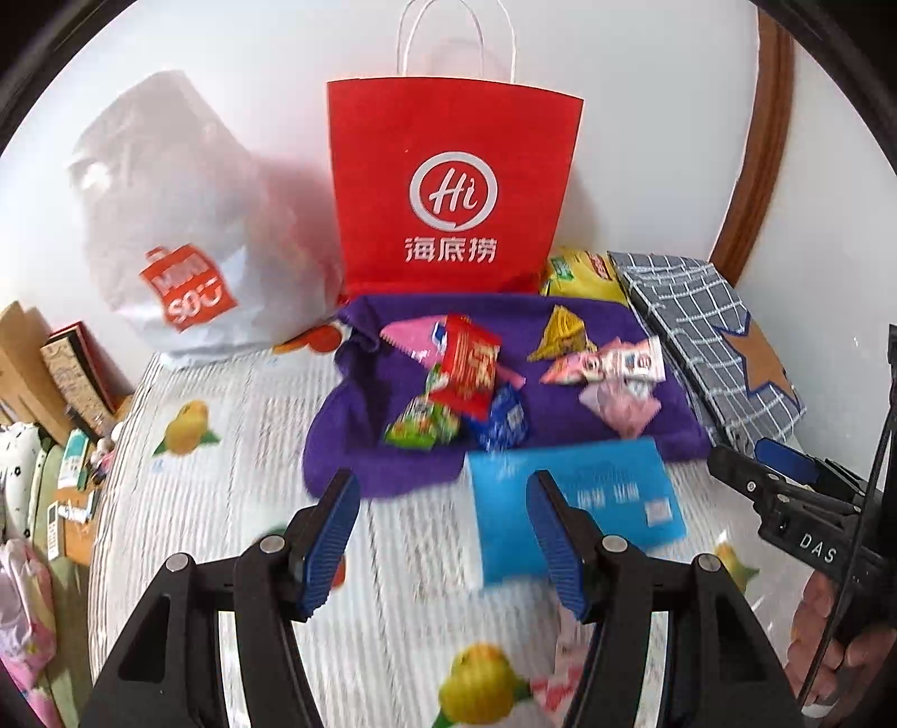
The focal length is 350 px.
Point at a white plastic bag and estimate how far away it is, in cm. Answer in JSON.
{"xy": [210, 266], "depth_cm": 24.8}
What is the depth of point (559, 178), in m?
0.277
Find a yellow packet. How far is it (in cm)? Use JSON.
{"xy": [574, 274], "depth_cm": 40.7}
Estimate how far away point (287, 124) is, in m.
0.282
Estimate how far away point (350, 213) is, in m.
0.290
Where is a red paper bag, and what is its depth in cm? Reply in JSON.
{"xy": [449, 173], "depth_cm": 27.2}
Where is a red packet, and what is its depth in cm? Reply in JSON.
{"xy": [465, 385], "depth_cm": 24.5}
